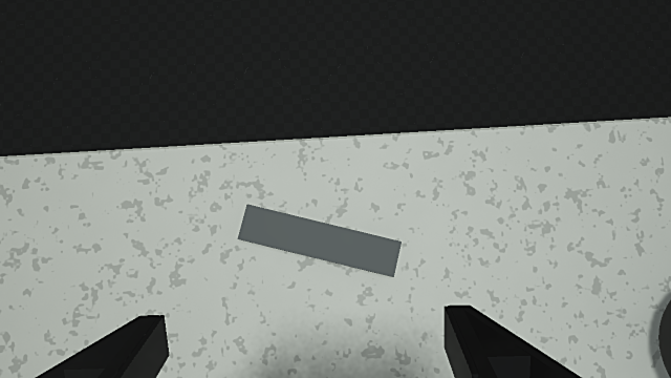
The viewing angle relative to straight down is 9°.
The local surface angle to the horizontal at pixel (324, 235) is 0°.
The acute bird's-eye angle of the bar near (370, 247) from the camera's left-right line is 14°.
